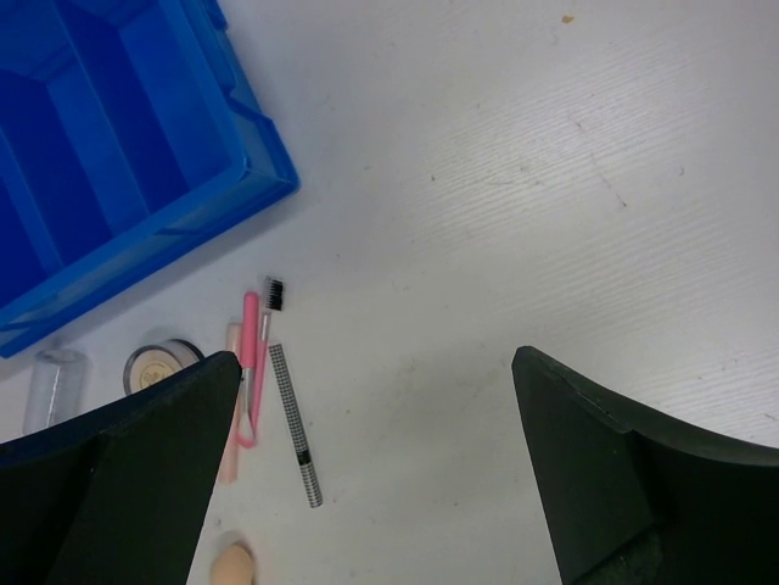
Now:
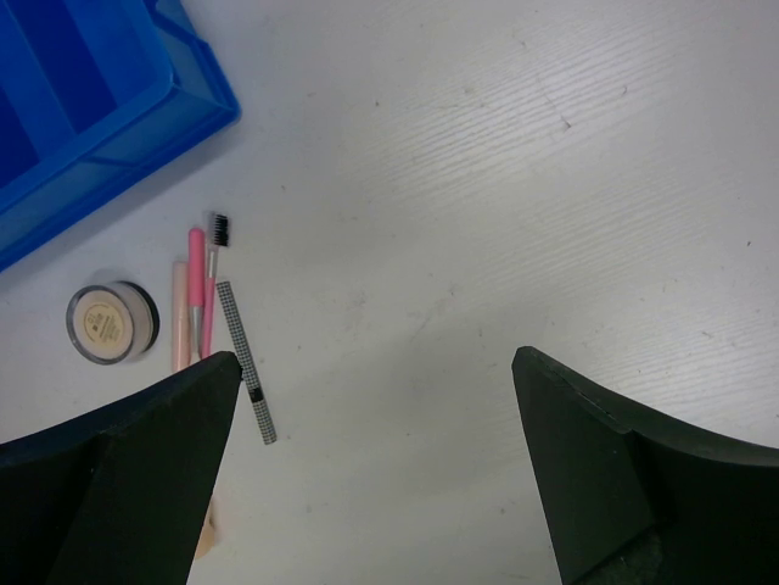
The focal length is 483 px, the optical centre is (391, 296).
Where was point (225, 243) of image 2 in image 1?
[279, 307]
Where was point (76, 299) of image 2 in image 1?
[133, 357]
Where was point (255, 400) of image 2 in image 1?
[302, 462]
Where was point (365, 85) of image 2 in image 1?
[422, 161]
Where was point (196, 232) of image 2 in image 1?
[251, 295]
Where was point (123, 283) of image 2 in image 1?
[178, 342]
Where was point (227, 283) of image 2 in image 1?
[279, 346]
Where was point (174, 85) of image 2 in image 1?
[247, 169]
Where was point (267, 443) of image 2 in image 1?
[313, 506]
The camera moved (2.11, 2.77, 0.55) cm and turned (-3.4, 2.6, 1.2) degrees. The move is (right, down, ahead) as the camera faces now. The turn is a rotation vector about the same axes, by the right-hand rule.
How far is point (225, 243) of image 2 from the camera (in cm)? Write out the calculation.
Same point in image 1: (279, 307)
Lens distortion: small
Without the rotation = (279, 307) rotated by (3.4, -2.6, -1.2) degrees = (256, 281)
Parallax in y = 281 - 243 = 38 px
Pixels from centre = 281 - 296 = -15 px
Depth = (focal length * move down - pixels from centre * move ahead) / parallax = (483 * 2.77 - (-15) * 0.55) / 38 = (1337.91 - (-8.25)) / 38 = 1346.16 / 38 = 35.4 cm
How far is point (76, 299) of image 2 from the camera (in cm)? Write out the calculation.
Same point in image 1: (133, 357)
Lens distortion: small
Without the rotation = (133, 357) rotated by (3.4, -2.6, -1.2) degrees = (107, 335)
Parallax in y = 335 - 299 = 36 px
Pixels from centre = 335 - 296 = 39 px
Depth = (focal length * move down - pixels from centre * move ahead) / parallax = (483 * 2.77 - 39 * 0.55) / 36 = (1337.91 - 21.45) / 36 = 1316.46 / 36 = 36.6 cm
